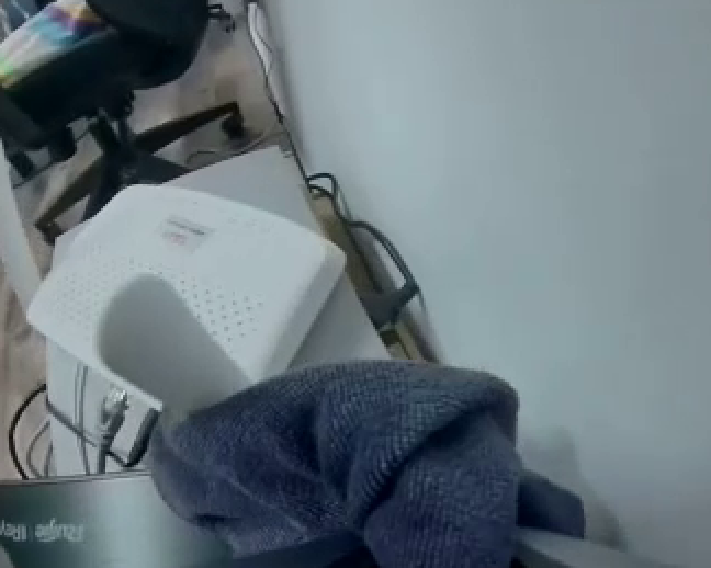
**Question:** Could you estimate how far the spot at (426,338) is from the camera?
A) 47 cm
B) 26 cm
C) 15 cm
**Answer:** B) 26 cm

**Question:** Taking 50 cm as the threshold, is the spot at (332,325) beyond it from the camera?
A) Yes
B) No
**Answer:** B) No

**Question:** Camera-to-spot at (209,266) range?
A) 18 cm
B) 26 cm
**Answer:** A) 18 cm

